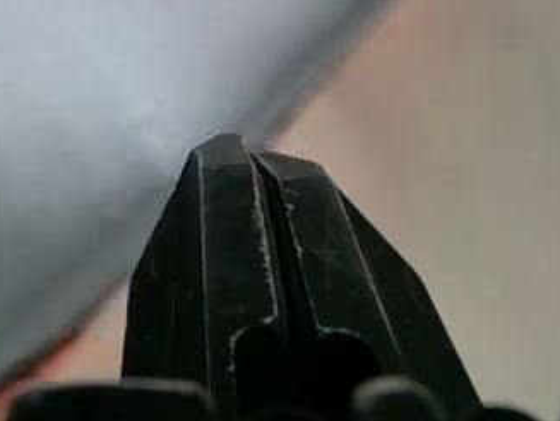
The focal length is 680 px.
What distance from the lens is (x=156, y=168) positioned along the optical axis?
105 millimetres

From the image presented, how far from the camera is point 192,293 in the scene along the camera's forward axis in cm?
6.4

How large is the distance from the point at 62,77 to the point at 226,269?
0.195 feet

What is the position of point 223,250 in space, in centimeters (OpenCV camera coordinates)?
(-0.6, 0.4, 6.8)

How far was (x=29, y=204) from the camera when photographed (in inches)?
3.90

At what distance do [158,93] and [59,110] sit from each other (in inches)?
0.65

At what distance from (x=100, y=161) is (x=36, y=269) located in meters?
0.019

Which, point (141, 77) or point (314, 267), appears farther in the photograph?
point (141, 77)

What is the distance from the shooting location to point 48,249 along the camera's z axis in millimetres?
98

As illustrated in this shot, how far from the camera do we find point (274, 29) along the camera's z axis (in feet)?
0.396

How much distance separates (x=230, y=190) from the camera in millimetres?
76

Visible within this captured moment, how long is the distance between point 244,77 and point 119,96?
0.071ft

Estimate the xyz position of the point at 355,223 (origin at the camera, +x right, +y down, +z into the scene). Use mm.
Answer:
(8, 1, 75)

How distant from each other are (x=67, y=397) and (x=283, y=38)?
8.3 cm

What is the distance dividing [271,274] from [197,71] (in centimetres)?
5.8

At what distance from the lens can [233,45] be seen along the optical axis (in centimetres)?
11.8

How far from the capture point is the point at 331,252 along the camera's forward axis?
0.071 metres

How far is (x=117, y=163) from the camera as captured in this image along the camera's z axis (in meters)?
0.104

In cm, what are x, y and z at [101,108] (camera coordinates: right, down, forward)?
(-2.9, -1.7, 10.8)
